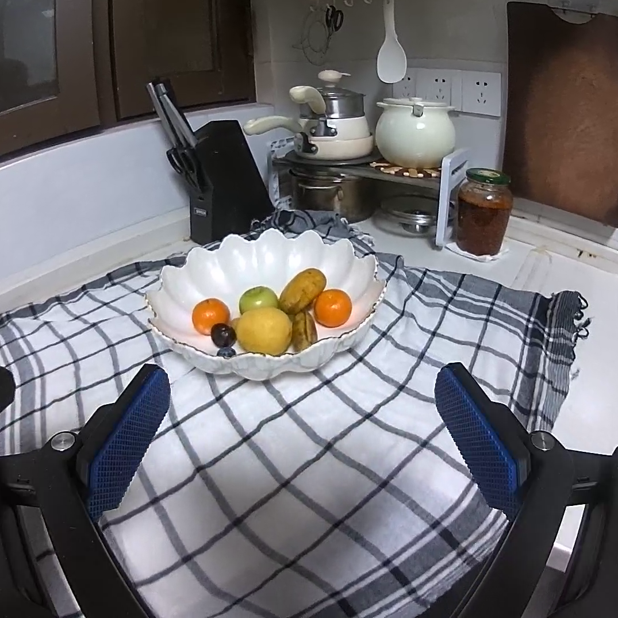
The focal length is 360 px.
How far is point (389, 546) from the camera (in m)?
0.201
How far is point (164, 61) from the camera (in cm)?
63.0
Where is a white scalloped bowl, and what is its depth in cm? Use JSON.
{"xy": [225, 271], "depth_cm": 51.7}
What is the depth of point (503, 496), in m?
0.060
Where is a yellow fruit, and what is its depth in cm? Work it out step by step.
Position in the image: (263, 331)
Edge pixels: (236, 326), (291, 334)
Size in the image = sqrt((291 - 236)^2 + (334 - 326)^2) = 56 px
Real size: about 6.1 cm
Depth = focal length * real size / size in the image = 360 * 6.1 / 56 = 39.2 cm
